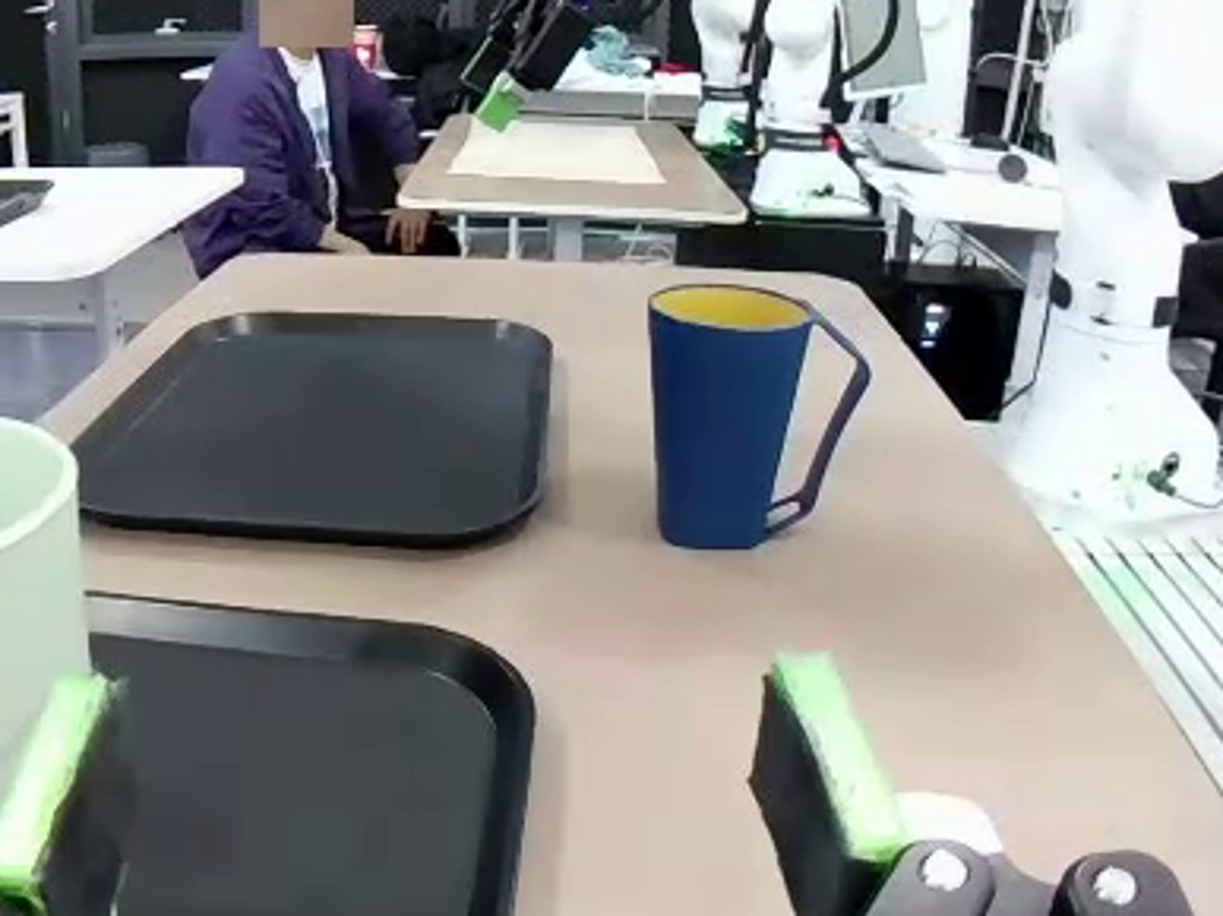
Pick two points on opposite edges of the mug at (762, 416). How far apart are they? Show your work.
True size ≈ 12.3 cm
Edge pixels: (757, 290), (767, 539)
Size in the image = √((767 - 757)² + (539 - 290)²) = 249 px
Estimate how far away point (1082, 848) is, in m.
0.331
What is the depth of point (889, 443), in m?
0.668
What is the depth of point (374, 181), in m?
2.634
